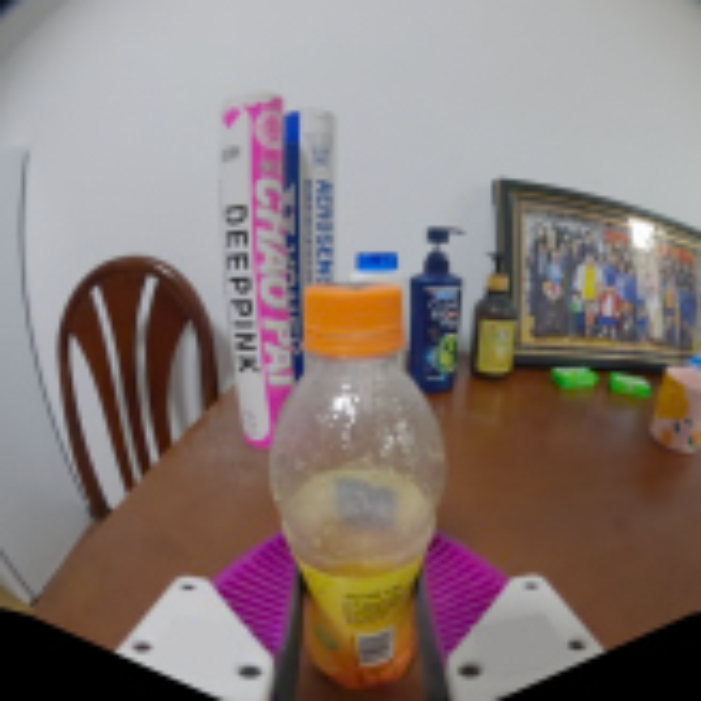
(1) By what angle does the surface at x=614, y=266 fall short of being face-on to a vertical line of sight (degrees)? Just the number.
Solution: 79
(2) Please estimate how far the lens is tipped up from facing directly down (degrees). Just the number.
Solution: 73
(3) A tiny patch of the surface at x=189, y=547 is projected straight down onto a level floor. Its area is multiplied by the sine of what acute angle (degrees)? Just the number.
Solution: 90
